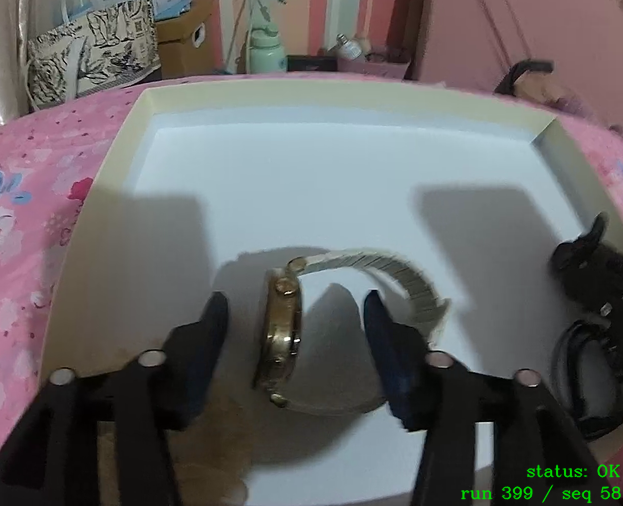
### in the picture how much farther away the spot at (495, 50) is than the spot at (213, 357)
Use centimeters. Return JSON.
{"value_cm": 53.6}

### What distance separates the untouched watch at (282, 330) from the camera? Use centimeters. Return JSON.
{"value_cm": 8.8}

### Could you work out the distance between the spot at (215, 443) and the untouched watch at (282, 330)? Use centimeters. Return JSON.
{"value_cm": 4.8}

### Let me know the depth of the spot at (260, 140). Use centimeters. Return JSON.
{"value_cm": 18.5}

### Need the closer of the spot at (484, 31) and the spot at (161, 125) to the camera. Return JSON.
{"value": "spot at (161, 125)"}

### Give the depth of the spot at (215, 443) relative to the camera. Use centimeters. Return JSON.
{"value_cm": 8.9}

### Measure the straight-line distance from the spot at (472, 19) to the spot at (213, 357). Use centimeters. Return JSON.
{"value_cm": 89.2}

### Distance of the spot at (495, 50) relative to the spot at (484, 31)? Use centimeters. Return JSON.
{"value_cm": 6.8}

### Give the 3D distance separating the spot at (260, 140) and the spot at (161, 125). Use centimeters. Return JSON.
{"value_cm": 6.9}

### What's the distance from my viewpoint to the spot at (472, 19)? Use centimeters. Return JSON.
{"value_cm": 56.3}

